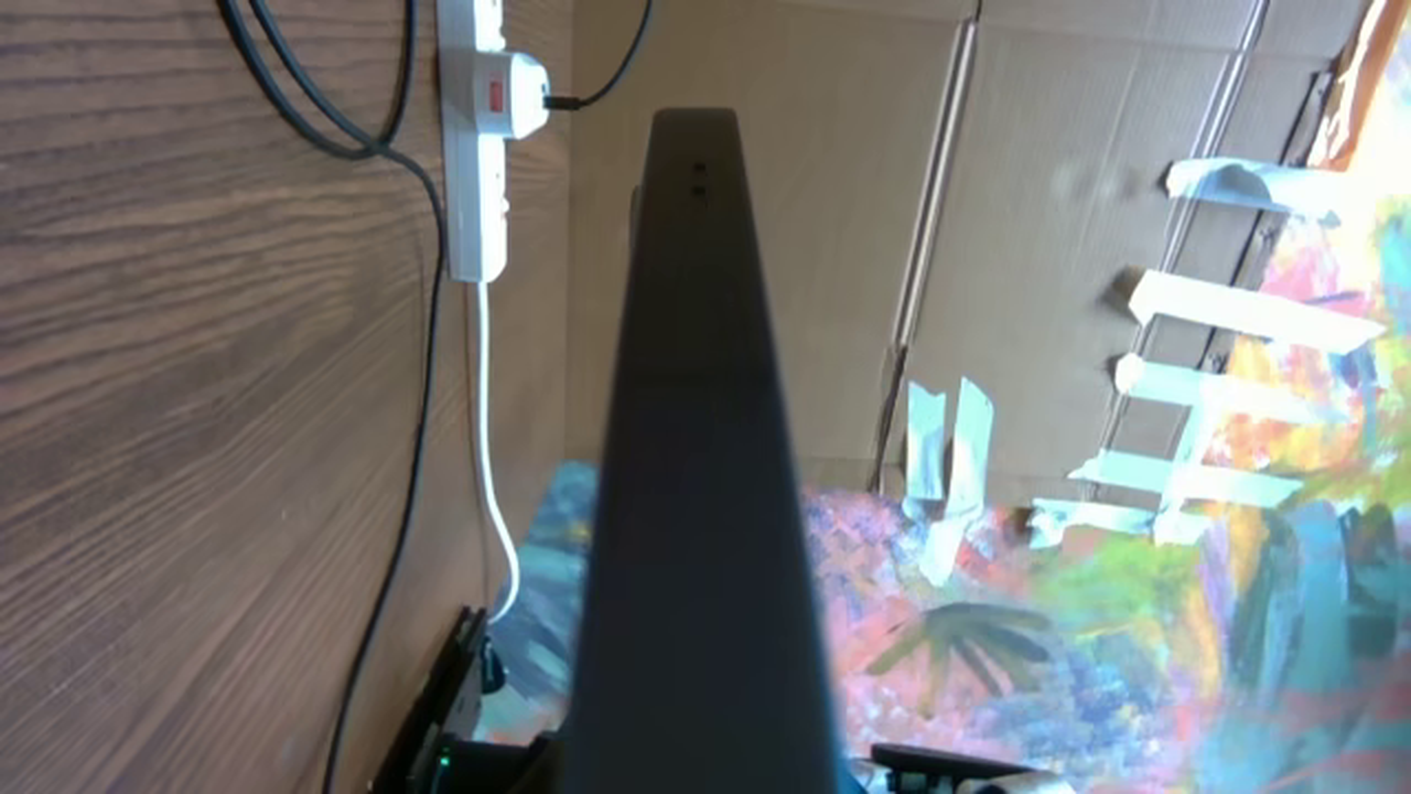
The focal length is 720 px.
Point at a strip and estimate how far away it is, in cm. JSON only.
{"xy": [1251, 312], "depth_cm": 90.8}
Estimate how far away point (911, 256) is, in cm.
89.4
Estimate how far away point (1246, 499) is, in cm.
101.6
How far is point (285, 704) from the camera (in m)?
0.34
